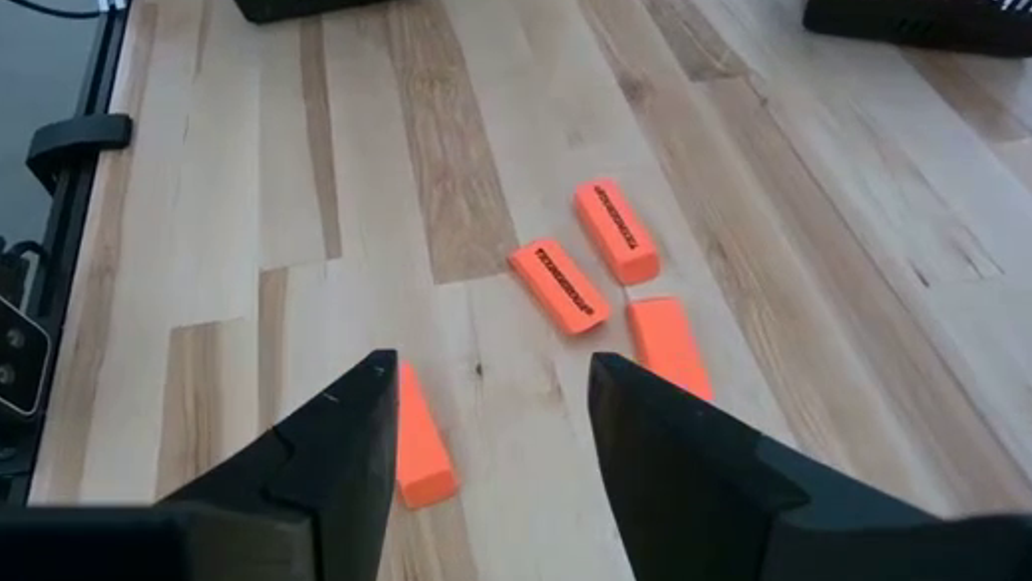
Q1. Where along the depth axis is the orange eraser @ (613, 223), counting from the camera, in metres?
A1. 0.319 metres from the camera.

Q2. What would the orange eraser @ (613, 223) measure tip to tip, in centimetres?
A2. 5.9 centimetres.

